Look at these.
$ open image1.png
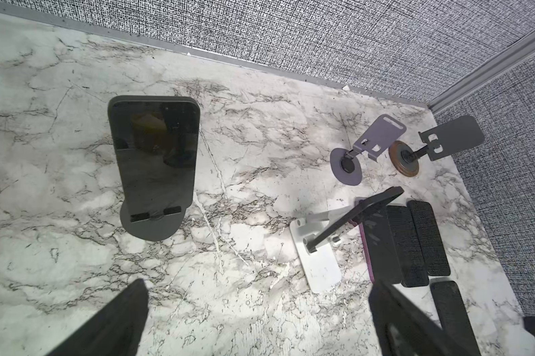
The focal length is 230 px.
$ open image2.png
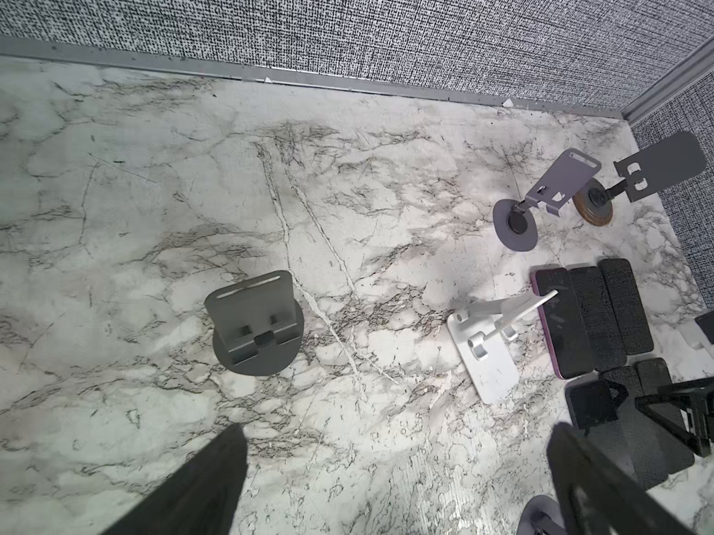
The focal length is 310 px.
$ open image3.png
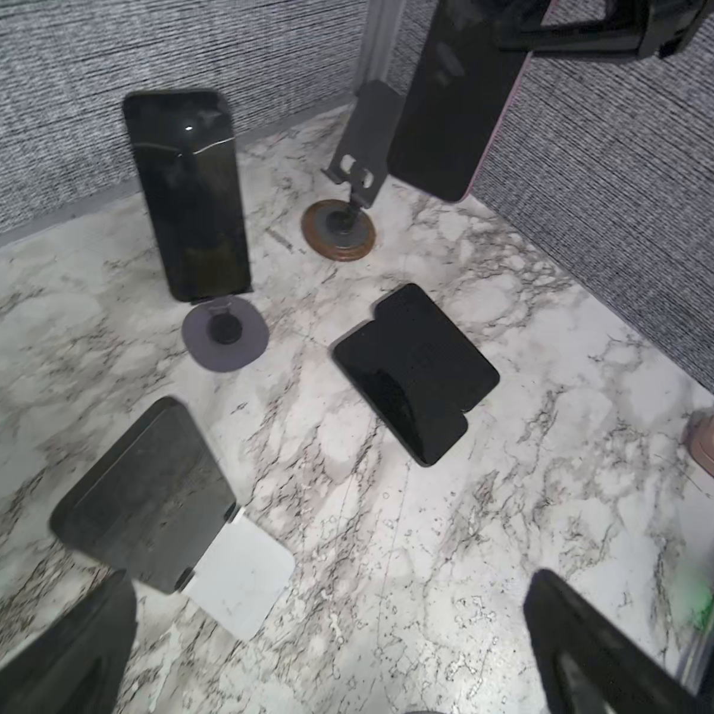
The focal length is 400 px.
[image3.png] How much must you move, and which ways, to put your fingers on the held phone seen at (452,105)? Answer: Right by 9.0 centimeters, up by 11.5 centimeters, forward by 26.1 centimeters.
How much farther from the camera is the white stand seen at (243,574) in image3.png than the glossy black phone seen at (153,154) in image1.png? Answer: 9.1 centimeters.
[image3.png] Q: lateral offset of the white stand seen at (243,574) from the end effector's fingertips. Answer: Left by 6.3 centimeters.
